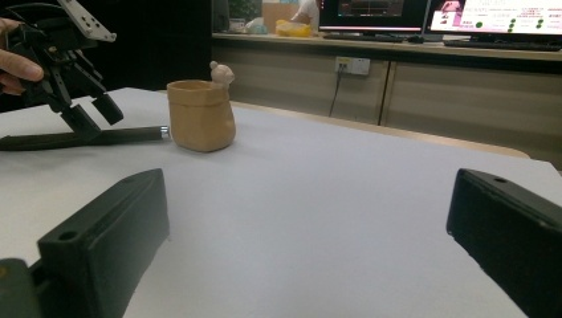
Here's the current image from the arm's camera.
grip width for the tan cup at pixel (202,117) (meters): 0.074
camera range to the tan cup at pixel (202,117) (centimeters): 34.4
